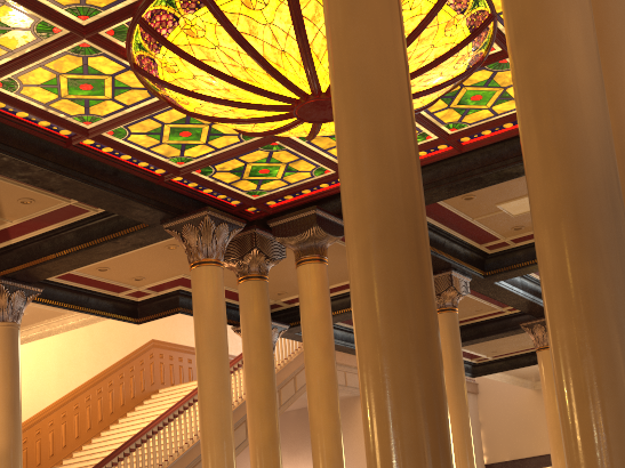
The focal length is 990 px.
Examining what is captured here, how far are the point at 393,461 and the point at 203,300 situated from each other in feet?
23.7

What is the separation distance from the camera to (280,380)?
19358 millimetres

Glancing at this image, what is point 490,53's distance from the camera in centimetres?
877

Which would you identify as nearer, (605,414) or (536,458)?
(605,414)

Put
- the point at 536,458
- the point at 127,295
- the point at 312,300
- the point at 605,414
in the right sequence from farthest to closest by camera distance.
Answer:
1. the point at 536,458
2. the point at 127,295
3. the point at 312,300
4. the point at 605,414

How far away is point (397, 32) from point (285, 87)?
359 cm

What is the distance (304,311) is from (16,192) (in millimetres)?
3263

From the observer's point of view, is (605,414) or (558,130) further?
(558,130)

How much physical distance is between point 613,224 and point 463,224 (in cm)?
956

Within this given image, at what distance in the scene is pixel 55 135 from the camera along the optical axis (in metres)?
9.64

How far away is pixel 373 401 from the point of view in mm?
3851

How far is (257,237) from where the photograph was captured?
1155 centimetres

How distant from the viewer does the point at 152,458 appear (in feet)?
56.3

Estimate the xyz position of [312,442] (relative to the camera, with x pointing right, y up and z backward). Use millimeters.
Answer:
(34, -2250, -10616)

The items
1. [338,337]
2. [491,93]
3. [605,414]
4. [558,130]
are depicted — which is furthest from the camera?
[338,337]

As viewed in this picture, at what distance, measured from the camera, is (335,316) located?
1582 centimetres

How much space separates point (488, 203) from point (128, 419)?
11081mm

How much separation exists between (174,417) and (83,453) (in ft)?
12.4

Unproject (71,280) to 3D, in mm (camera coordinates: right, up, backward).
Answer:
(-3213, -651, -13851)

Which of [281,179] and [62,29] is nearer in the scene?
[62,29]

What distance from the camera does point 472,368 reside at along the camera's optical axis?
22.2 m

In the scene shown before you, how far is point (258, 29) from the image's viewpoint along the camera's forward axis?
743 cm

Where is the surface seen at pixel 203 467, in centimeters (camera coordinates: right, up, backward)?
(-109, -243, -1030)
